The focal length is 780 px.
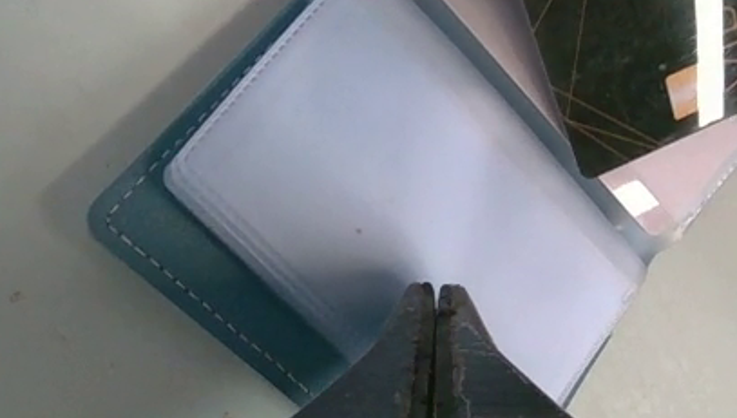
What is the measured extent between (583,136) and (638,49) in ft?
0.069

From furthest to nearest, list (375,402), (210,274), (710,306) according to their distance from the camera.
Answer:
(710,306) > (210,274) > (375,402)

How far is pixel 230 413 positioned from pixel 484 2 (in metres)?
0.094

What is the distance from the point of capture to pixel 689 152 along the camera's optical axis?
17.3cm

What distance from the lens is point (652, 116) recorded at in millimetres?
159

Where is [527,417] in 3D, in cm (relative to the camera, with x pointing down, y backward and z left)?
(2.3, -8.3, -1.7)

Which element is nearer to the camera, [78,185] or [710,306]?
[78,185]

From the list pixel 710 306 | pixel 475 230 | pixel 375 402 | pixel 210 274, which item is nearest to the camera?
pixel 375 402

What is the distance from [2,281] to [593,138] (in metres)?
0.114

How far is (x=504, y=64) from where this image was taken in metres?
0.158

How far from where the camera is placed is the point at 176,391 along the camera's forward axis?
0.140 m

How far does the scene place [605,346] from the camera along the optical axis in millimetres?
182

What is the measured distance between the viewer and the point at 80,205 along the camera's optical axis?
5.36 inches

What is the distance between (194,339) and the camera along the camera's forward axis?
14.2cm

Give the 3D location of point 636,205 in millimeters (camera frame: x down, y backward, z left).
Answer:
(-1, -170, -60)

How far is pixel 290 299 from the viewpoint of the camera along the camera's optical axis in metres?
0.137

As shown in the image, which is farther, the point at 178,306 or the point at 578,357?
the point at 578,357

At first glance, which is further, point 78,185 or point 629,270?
point 629,270

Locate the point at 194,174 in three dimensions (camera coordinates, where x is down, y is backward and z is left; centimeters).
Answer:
(-0.6, -13.1, 2.8)

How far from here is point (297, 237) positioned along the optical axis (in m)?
0.137

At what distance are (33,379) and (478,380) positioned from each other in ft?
0.252

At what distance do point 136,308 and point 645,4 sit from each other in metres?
0.111
